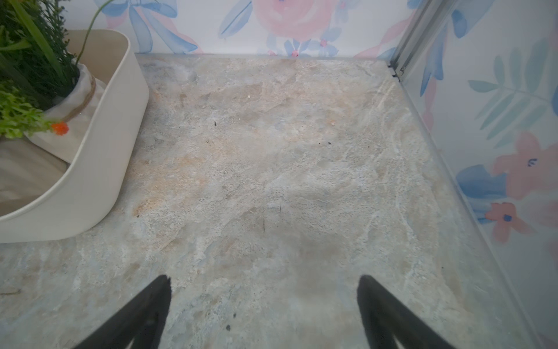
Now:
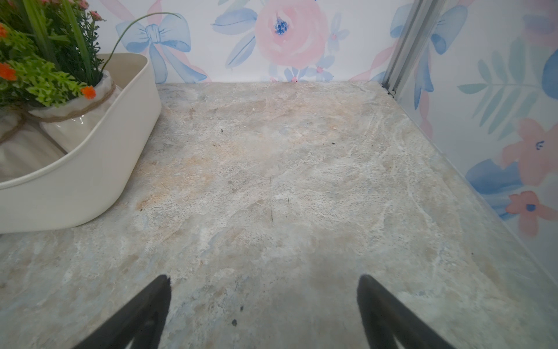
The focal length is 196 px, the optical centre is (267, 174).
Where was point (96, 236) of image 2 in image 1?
[98, 244]
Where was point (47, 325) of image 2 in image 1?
[66, 328]
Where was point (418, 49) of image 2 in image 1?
[435, 26]
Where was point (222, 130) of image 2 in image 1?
[216, 123]
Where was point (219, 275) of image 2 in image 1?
[214, 284]
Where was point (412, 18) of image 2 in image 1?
out of view
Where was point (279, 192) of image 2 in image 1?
[272, 200]
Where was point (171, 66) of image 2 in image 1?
[156, 34]
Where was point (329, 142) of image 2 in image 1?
[325, 141]
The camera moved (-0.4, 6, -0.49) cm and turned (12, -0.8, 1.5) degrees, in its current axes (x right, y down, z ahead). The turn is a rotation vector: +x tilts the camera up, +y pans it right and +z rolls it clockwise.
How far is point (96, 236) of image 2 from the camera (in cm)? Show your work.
In image 1: (98, 244)
Lens distortion: small
With the camera's turn undone = (98, 244) rotated by (-12, 0.8, -1.5) degrees = (87, 299)
Parallax in y = 299 - 236 = 63 px
Pixels from centre = 299 - 174 = 125 px
Depth = (focal length · move down - pixels from centre · move ahead) / parallax = (196 · 6 - 125 · (-0.49)) / 63 = (1176 - (-61.25)) / 63 = 1237.25 / 63 = 19.6 cm
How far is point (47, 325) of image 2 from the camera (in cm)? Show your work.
In image 1: (66, 328)
Lens distortion: small, but non-square pixels can throw off triangulation
Depth by eye ≈ 15.6 cm
